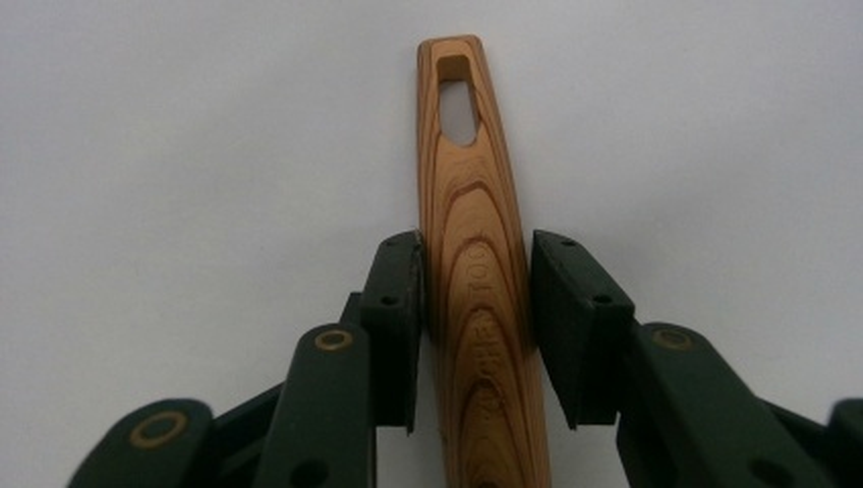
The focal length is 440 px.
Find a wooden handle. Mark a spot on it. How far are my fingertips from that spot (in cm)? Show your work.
Where the fingertips would meet: pixel (469, 273), depth ≈ 11.4 cm
Wooden handle: pixel (487, 371), depth ≈ 8.3 cm
Forward = object depth - fingertip depth = 8.3 - 11.4 = -3.1 cm
Right of the fingertips ≈ 0.1 cm
Down from the fingertips ≈ 1.6 cm
Distance = √(forward² + right² + down²) = √((-3.1)² + 0.1² + 1.6²) = 3.5 cm
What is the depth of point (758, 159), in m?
0.106
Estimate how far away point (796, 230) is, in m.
0.105
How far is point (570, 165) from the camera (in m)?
0.109
